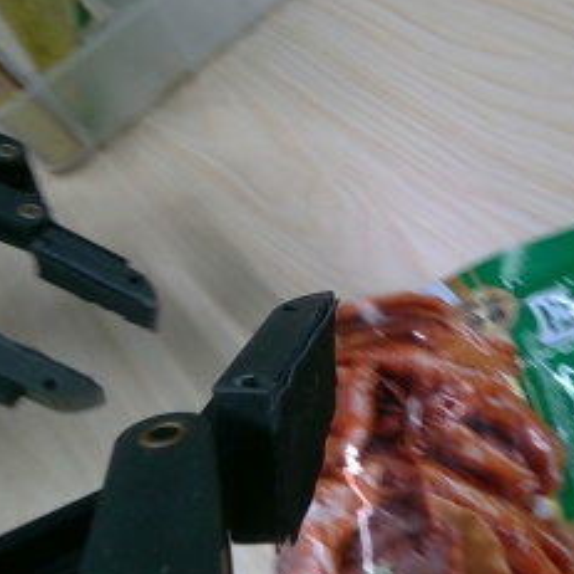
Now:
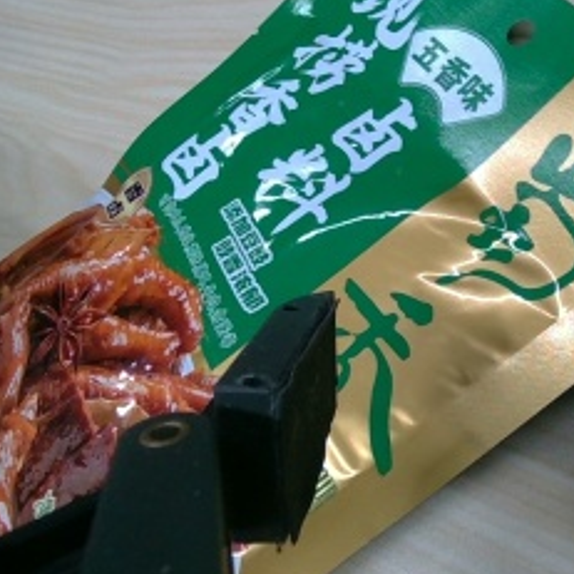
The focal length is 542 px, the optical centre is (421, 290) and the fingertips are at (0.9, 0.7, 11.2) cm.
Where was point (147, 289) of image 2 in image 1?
[505, 417]
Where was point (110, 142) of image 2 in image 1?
[451, 240]
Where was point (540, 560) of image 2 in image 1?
out of view
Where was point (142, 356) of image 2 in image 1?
[497, 480]
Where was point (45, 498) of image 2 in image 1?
[382, 568]
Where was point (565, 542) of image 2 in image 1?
out of view
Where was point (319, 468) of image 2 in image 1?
out of view
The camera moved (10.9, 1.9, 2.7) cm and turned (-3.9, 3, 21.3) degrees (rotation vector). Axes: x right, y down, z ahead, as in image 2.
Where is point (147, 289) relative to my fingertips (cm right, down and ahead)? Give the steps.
Match in image 1: (505, 417)
Lens distortion: small
Corrected for the turn = (505, 417) rotated by (3.9, -3, -21.3) degrees = (509, 346)
Disparity in x = 509 − 147 = 362 px
Pixels from centre = 509 − 421 = 88 px
Depth = (focal length × move right − pixels from centre × move ahead) / disparity = (542 × 10.9 − 88 × 2.7) / 362 = (5907.8 − 237.6) / 362 = 5670.2 / 362 = 15.7 cm
Right of the camera = (x − centre x) × depth / focal length = (147 − 421) × 15.7 / 542 = -7.9 cm
Down from the camera = (y − centre y) × depth / focal length = (289 − 290) × 15.7 / 542 = 0.0 cm
From the fingertips = (right, down, depth) − fingertips = (-7.9, 0.0, 15.7) − (0.9, 0.7, 11.2) = (-8.8, -0.7, 4.5) cm
Would the fingertips close on that exact spot? no
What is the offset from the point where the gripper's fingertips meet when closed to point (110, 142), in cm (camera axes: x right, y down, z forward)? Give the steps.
Match in image 1: (451, 240)
Lens distortion: small
Corrected for the turn = (451, 240) rotated by (3.9, -3, -21.3) degrees = (396, 201)
Disparity in x = 396 − 110 = 286 px
Pixels from centre = 396 − 421 = -25 px
Depth = (focal length × move right − pixels from centre × move ahead) / disparity = (542 × 10.9 − (-25) × 2.7) / 286 = (5907.8 − (-67.5)) / 286 = 5975.3 / 286 = 20.9 cm
Right of the camera = (x − centre x) × depth / focal length = (110 − 421) × 20.9 / 542 = -12.0 cm
Down from the camera = (y − centre y) × depth / focal length = (142 − 290) × 20.9 / 542 = -5.7 cm
From the fingertips = (right, down, depth) − fingertips = (-12.0, -5.7, 20.9) − (0.9, 0.7, 11.2) = (-12.9, -6.4, 9.7) cm
Would the fingertips close on that exact spot? no
